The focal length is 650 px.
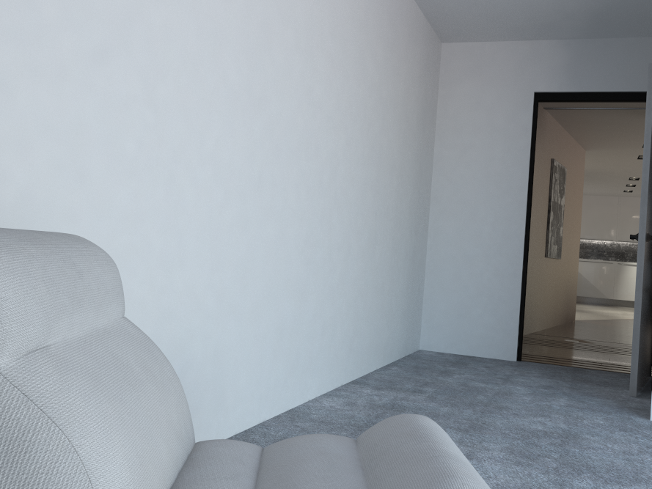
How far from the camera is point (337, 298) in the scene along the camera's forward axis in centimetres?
343

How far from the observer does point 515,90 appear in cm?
492

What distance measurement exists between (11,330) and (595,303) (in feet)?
48.5

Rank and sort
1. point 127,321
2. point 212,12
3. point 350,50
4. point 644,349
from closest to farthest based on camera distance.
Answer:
1. point 127,321
2. point 212,12
3. point 350,50
4. point 644,349

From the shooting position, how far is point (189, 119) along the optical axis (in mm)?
2121

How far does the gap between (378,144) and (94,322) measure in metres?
2.90

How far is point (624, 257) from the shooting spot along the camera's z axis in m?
14.5

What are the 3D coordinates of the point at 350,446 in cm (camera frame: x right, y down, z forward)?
(5, 40, 129)

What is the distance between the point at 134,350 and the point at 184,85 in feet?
3.71

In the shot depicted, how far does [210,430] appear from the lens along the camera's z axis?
237 centimetres

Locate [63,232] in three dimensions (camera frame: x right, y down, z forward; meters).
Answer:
(-0.65, -0.03, 1.68)

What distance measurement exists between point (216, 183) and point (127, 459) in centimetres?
147

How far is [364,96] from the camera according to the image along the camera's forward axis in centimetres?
359

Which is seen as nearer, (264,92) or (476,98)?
(264,92)

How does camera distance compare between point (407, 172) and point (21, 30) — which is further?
point (407, 172)

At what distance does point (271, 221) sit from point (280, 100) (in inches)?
19.8

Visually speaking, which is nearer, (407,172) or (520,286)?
(407,172)

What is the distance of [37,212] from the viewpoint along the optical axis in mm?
1602

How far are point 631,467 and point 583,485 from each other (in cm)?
36

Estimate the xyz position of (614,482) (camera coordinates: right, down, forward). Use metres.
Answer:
(1.01, 0.83, 2.20)

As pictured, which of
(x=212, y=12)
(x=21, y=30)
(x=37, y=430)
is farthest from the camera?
(x=212, y=12)

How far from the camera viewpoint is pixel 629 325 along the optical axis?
9.02 m

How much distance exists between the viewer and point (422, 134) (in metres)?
4.79
